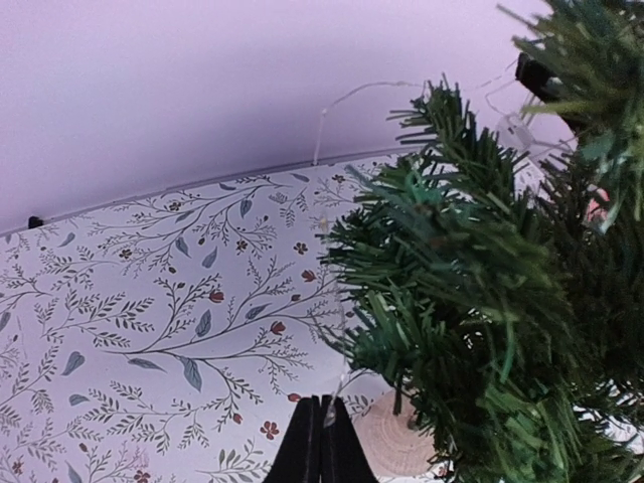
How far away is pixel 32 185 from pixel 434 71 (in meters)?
0.623

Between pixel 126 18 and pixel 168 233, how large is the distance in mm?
255

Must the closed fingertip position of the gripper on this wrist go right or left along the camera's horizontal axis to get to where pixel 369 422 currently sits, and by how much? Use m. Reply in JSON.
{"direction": "right", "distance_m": 0.044}

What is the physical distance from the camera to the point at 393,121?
1.801 feet

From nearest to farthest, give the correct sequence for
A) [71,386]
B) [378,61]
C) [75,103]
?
1. [71,386]
2. [75,103]
3. [378,61]

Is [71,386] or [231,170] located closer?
[71,386]

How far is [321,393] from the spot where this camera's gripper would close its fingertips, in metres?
0.233

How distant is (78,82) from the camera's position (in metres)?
0.286

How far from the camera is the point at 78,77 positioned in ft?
0.928

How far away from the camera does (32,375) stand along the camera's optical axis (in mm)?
248

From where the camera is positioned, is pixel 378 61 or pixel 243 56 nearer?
pixel 243 56

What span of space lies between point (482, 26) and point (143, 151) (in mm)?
558

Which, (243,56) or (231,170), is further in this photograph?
(231,170)

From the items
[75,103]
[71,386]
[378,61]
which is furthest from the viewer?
[378,61]

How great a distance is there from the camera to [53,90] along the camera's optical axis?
27.5 cm

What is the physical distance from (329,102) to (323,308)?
0.291 meters

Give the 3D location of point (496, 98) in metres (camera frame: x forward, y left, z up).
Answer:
(0.614, -0.372, 0.291)

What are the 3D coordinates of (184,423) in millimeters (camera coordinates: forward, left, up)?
(264, 122, -169)

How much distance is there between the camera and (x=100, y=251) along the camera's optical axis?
35.8 centimetres

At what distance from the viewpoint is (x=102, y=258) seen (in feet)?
1.160

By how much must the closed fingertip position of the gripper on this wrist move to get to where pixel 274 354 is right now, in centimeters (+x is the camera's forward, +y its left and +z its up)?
(23.0, 4.5, -6.4)

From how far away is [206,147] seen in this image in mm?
438

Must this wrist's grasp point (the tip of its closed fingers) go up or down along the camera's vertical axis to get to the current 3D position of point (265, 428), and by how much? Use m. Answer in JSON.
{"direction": "down", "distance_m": 0.121}

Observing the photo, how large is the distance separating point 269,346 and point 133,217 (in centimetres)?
24.2

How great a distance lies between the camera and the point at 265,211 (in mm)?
441

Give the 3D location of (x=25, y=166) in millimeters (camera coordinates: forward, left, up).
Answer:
(315, 368, 89)

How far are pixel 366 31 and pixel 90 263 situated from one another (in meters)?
0.456
